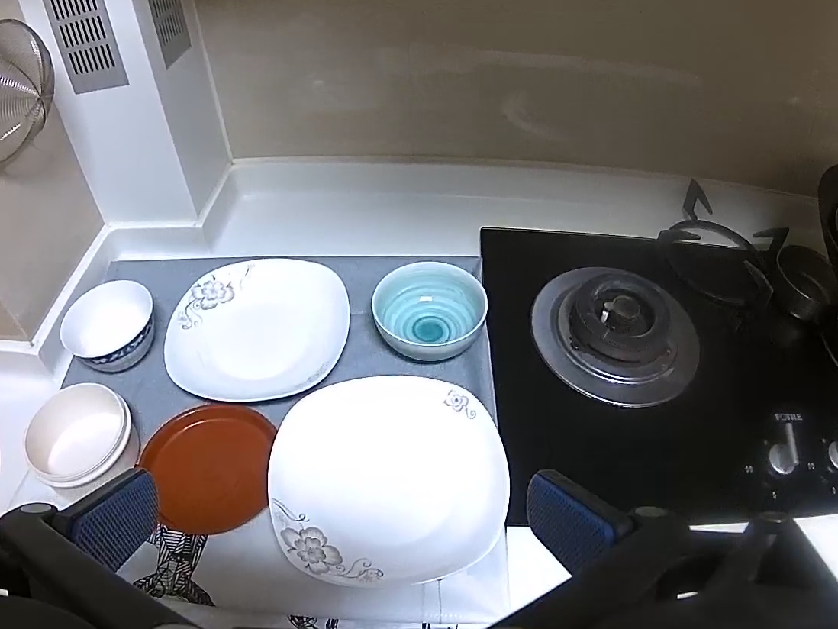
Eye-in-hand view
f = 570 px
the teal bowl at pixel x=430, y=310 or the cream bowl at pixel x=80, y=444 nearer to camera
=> the cream bowl
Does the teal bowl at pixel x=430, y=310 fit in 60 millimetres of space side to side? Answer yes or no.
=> no
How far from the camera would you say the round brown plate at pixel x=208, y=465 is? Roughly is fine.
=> about 526 millimetres
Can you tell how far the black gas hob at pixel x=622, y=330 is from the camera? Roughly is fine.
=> about 551 millimetres
